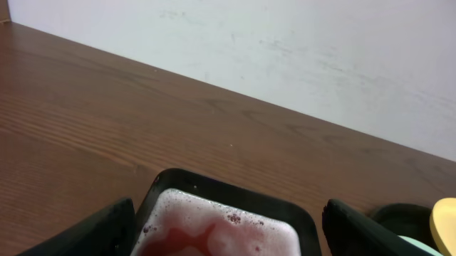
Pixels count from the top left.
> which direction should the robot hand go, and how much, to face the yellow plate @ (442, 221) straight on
Correction is 32.5 cm right and 20.8 cm down.
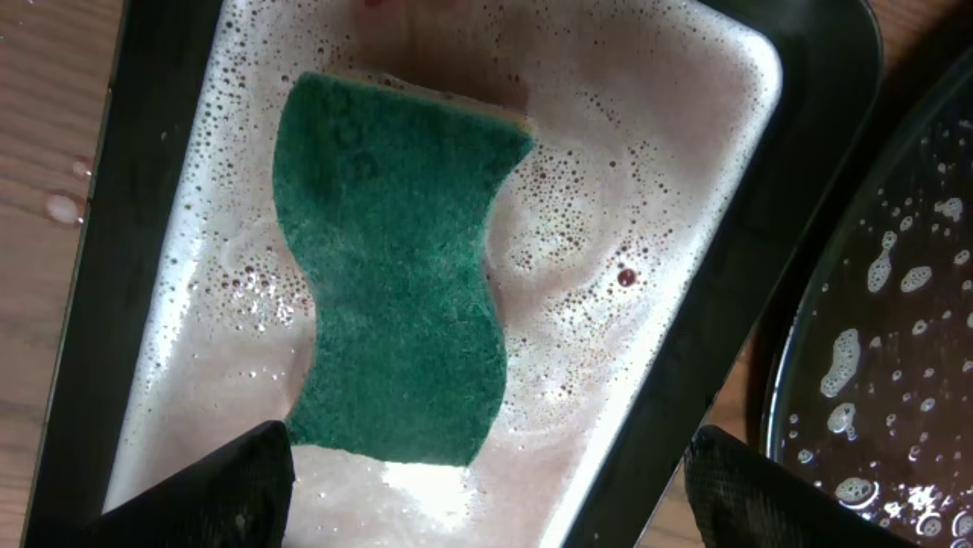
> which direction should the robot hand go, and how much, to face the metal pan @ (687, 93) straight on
Correction is 7.0 cm right and 5.4 cm up.
